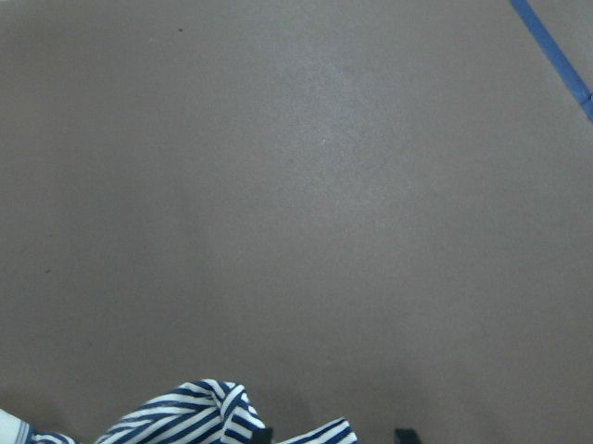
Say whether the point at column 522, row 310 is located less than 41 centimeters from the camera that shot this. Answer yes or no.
Yes.
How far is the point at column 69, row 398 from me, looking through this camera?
About 21.8 centimeters.
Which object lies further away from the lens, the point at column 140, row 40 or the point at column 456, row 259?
The point at column 140, row 40.
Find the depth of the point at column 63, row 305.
About 23.5 centimeters.
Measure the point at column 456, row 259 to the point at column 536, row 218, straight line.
About 5.0 centimeters.
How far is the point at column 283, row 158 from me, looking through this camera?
About 25.5 centimeters.
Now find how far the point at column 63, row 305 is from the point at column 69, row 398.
About 4.9 centimeters.
